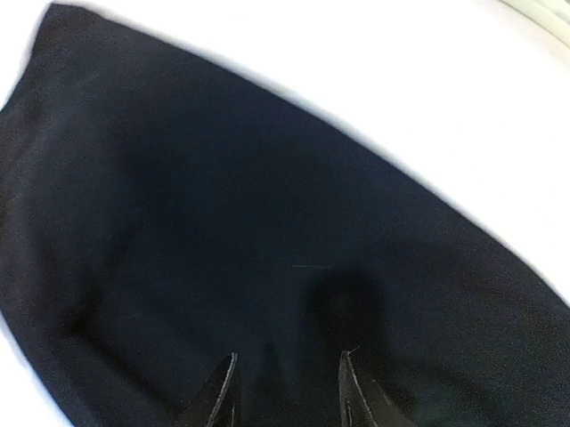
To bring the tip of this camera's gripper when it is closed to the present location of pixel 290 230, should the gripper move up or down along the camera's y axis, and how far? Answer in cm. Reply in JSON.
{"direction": "up", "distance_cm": 4.4}

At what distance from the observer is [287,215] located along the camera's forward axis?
149mm

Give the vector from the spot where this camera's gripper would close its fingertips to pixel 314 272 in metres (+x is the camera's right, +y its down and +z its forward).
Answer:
(0.012, -0.024, 0.049)

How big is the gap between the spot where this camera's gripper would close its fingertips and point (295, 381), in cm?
5.4

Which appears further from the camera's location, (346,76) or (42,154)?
(42,154)

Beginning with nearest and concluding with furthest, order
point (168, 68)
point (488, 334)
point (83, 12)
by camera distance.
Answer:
1. point (488, 334)
2. point (168, 68)
3. point (83, 12)

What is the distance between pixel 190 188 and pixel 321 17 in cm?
13.5

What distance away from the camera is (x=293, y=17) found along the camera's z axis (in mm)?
170

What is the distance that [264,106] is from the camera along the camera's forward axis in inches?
6.32

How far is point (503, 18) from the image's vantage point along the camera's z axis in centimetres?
14.0

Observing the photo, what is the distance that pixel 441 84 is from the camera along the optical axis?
0.476ft

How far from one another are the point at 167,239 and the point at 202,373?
0.077 metres

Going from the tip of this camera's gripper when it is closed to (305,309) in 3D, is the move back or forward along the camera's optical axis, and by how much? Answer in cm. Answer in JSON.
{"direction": "forward", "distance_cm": 4.8}

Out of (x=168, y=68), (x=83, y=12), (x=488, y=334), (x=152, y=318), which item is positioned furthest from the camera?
(x=83, y=12)

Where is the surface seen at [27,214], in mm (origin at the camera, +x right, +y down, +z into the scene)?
(-214, 2, 187)

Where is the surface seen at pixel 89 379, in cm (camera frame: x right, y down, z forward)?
(-13.7, 11.6, 15.8)

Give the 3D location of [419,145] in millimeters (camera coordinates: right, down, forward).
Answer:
(69, -35, 144)

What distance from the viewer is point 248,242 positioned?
151mm

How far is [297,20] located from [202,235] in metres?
0.146

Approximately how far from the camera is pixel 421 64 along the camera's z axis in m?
0.149

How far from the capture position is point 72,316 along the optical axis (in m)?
0.168

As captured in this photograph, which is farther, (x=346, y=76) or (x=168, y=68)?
(x=168, y=68)

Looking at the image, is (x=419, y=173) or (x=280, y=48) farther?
(x=280, y=48)

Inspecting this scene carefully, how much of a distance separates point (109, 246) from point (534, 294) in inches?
9.76

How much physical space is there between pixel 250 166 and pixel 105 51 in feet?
0.592

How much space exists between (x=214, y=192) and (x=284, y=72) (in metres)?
0.081

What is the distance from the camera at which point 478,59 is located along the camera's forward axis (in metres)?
0.142
